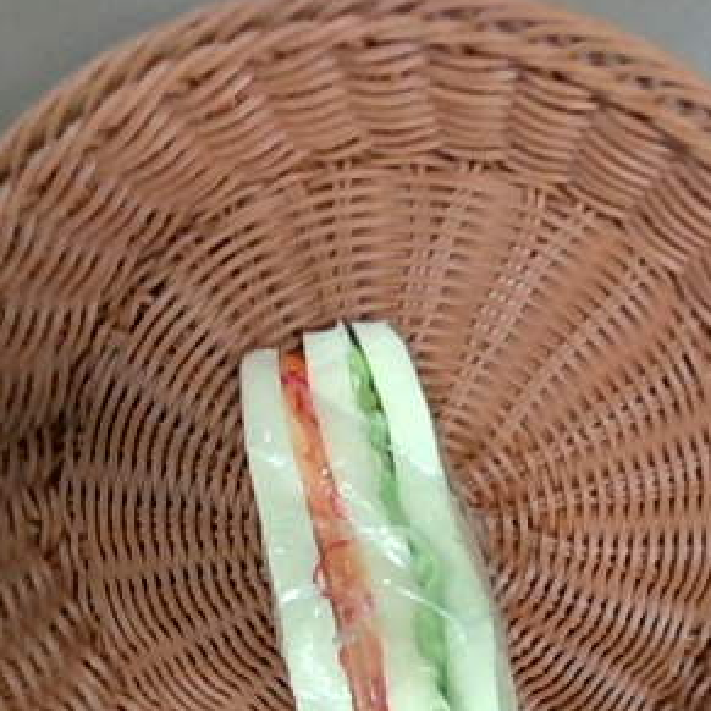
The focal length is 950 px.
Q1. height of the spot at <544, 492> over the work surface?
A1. 1.6 centimetres

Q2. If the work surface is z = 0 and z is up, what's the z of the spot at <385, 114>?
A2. 2.6 centimetres

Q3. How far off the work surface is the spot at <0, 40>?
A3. 0.0 centimetres

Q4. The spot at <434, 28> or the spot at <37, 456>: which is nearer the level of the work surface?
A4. The spot at <37, 456>

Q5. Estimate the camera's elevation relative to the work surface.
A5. 29.7 centimetres

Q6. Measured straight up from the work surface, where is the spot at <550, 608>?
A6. 1.6 centimetres

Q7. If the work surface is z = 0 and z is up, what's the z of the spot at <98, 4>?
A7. 0.0 centimetres

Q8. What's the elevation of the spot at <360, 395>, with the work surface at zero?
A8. 4.4 centimetres

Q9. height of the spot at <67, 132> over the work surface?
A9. 5.6 centimetres

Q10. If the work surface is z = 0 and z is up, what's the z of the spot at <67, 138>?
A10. 5.6 centimetres

